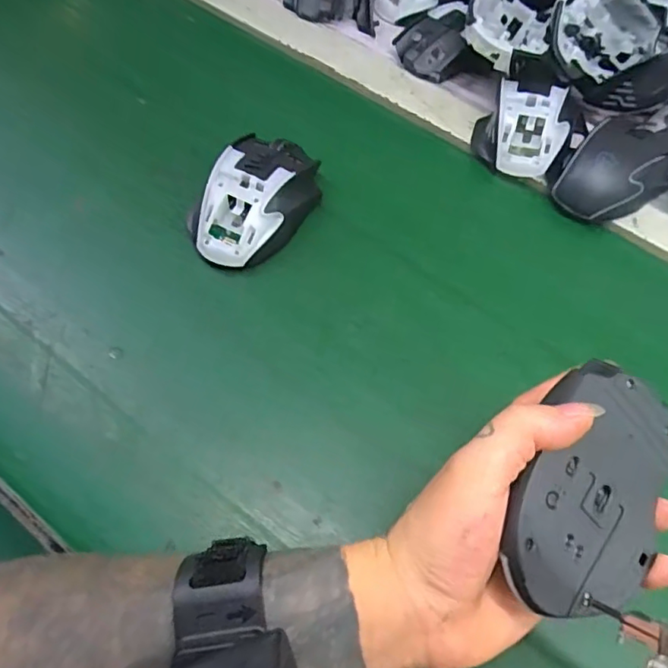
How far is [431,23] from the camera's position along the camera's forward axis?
50.0 cm

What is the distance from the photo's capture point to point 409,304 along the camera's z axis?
0.389m

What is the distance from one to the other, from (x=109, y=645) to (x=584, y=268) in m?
0.365

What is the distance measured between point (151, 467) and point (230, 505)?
5.5cm

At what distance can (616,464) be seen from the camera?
245 mm

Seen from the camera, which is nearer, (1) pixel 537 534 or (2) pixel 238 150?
(1) pixel 537 534

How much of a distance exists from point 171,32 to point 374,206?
0.265 metres

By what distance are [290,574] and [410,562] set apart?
5.1 cm

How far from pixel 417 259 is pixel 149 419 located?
213mm

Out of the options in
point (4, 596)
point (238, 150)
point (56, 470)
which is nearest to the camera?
point (4, 596)

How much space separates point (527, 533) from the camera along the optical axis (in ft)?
0.730

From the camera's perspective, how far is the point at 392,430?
1.130 feet

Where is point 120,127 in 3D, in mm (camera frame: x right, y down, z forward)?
(-172, -167, 456)

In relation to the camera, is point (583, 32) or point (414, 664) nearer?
point (414, 664)

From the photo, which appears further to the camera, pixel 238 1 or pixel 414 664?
pixel 238 1

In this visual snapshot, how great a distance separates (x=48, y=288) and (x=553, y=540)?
1.144ft

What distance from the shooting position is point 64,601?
0.225 meters

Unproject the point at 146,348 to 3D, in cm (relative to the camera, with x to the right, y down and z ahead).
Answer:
(-12.4, 1.0, 37.2)

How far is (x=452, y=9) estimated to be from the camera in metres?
0.501

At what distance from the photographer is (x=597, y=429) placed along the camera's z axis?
24.4 centimetres

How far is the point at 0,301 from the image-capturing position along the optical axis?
1.239 feet

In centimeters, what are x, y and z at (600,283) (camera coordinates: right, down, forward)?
(18.8, -3.6, 39.9)

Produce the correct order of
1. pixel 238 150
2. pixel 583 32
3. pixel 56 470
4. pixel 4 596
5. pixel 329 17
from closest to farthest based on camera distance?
pixel 4 596, pixel 56 470, pixel 238 150, pixel 583 32, pixel 329 17
